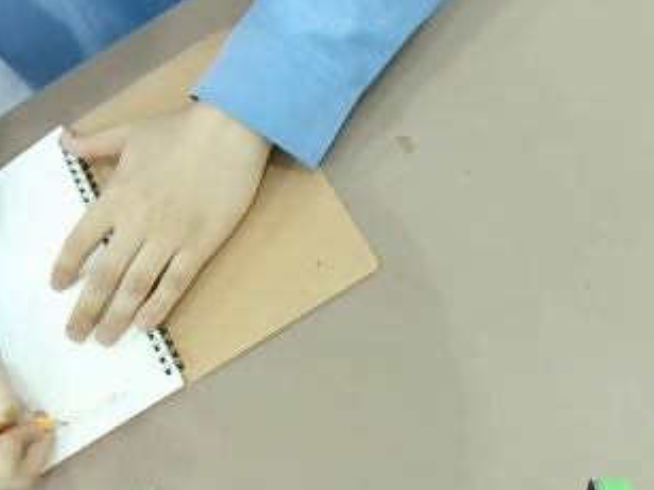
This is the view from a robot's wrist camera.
(1) Is the surface at x=350, y=414 set back farther from the camera than the surface at x=165, y=9? Return a boolean.
Solution: False
(2) Estimate the camera's range to the spiral notebook located at x=273, y=246. Reply in plain English.
Solution: That's 47.5 centimeters.
(3) is the surface at x=486, y=467 further away than 20 centimeters from cam
Return a boolean.
Solution: True
(4) Estimate the distance from the camera to the surface at x=603, y=224. Reply in plain English.
Solution: The camera is 43.9 centimeters from the surface at x=603, y=224.
(5) Tell me how far it is between the surface at x=346, y=354 and the spiral notebook located at x=273, y=246. Reply in plain English.
Solution: It's about 8.2 centimeters.
(6) What distance is the surface at x=346, y=354 from the camera at? Reply in plain English.
Solution: Depth: 44.7 centimeters.
(7) Along the viewing direction, how far away is the surface at x=205, y=427? Reply in plain English.
Solution: I'd say 45.1 centimeters.
(8) Camera distance of the surface at x=437, y=237? Reply in plain English.
Solution: Roughly 45.7 centimeters from the viewpoint.
